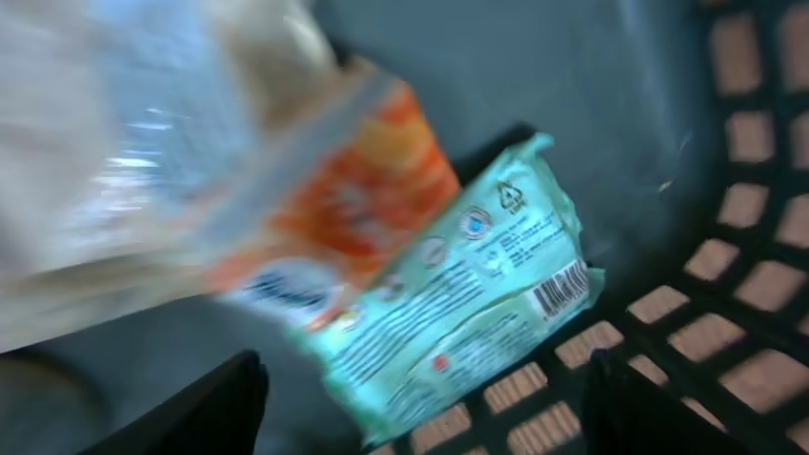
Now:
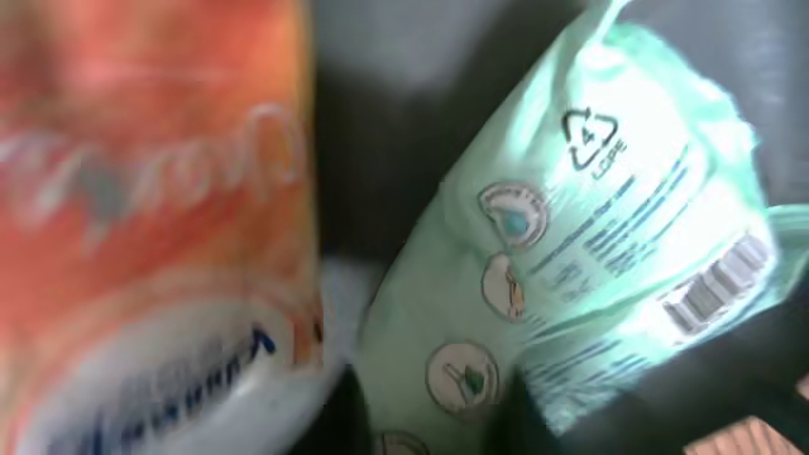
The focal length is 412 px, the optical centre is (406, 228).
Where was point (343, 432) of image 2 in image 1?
on the gripper
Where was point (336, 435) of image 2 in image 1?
on the gripper
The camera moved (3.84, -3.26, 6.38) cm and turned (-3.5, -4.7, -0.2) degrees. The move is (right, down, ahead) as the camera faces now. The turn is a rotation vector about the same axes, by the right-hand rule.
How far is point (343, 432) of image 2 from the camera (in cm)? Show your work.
In image 1: it moves with the camera, so can't triangulate
Estimated depth ~ 6.1 cm
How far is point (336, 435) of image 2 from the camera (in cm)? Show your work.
In image 1: it moves with the camera, so can't triangulate
Estimated depth ~ 6.0 cm
